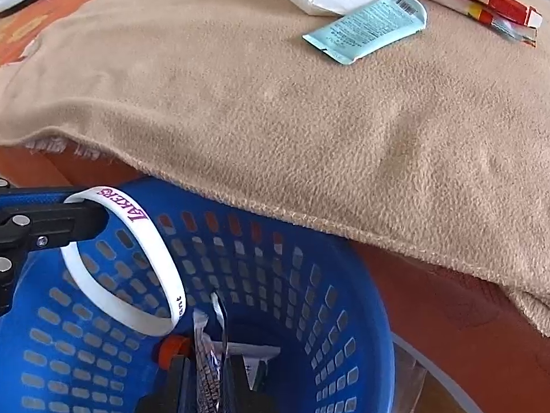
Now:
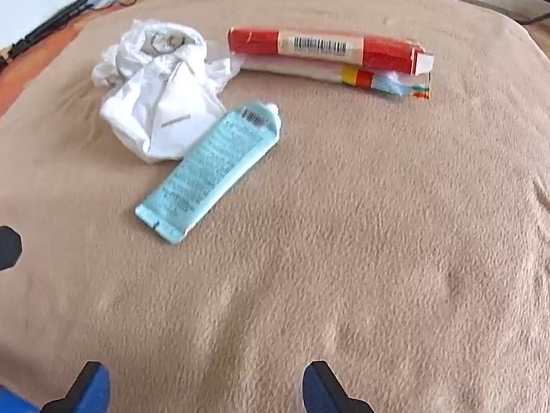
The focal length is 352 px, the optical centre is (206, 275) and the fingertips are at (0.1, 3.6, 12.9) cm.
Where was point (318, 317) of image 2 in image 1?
[474, 144]
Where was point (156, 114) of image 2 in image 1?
out of view
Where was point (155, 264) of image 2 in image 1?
[324, 75]
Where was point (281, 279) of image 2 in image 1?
[440, 111]
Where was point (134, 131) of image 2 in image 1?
out of view
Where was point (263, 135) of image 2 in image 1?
[413, 20]
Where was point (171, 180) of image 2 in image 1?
[337, 24]
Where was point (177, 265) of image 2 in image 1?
[347, 80]
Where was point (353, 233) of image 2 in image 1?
[490, 101]
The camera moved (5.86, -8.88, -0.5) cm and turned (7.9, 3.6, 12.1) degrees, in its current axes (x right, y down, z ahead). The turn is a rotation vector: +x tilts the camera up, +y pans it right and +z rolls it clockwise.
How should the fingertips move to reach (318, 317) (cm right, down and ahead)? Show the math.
Same point in image 1: (474, 144)
Lens distortion: too large to triangulate
Depth ~ 14.7 cm
Right of the camera ~ 4.9 cm
Down from the camera ~ 1.9 cm
Offset = (right, down, depth) - fingertips = (4.9, 1.9, 14.7) - (0.1, 3.6, 12.9) = (4.8, -1.7, 1.8) cm
If I closed now, would that point be between the fingertips? no
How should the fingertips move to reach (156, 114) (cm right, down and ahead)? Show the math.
Same point in image 1: out of view, so can't triangulate
Depth ~ 21.0 cm
Right of the camera ~ -3.2 cm
Down from the camera ~ -10.4 cm
Offset = (right, down, depth) - fingertips = (-3.2, -10.4, 21.0) - (0.1, 3.6, 12.9) = (-3.3, -14.0, 8.1) cm
If I closed now, would that point be between the fingertips? no
